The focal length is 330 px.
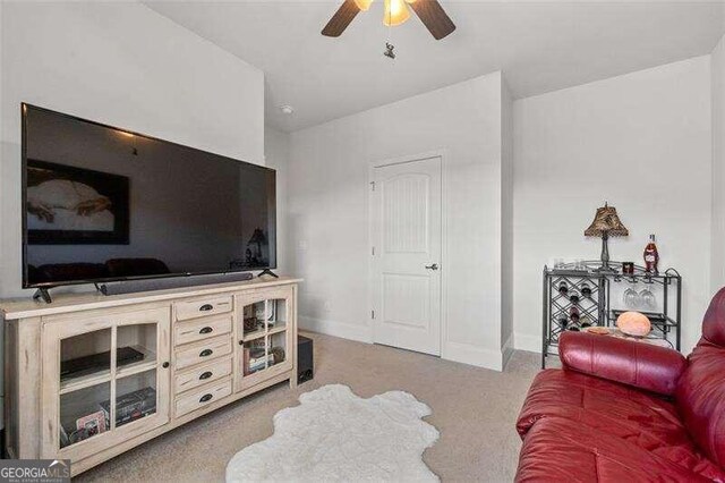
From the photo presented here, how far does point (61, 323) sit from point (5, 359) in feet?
1.11

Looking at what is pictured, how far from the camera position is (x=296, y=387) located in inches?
100

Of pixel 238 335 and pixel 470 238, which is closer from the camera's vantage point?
pixel 238 335

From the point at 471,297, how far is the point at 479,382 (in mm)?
760

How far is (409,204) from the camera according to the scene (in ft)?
11.4

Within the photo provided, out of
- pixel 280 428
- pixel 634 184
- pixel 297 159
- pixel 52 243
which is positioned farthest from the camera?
pixel 297 159

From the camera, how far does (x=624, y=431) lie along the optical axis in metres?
1.17

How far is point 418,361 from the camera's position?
3154 mm

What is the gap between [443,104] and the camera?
10.7ft

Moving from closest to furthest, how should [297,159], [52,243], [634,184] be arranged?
[52,243], [634,184], [297,159]

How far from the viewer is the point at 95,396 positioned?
1631 mm

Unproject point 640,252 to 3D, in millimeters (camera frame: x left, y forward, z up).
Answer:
(-2472, 2975, -96)

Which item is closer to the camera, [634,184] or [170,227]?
[170,227]

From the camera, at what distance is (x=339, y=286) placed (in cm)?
404

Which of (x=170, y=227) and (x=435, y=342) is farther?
(x=435, y=342)

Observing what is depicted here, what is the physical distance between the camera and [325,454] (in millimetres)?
1744

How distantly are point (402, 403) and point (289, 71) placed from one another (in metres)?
2.85

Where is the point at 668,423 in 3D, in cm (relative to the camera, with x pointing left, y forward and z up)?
(-117, 127, -69)

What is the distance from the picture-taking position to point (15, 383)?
1.39 m

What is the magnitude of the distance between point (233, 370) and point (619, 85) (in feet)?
13.0

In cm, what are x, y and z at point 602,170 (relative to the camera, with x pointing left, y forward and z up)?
(-224, 313, 66)

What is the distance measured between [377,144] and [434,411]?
2.67m

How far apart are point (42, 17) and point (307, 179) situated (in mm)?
2785
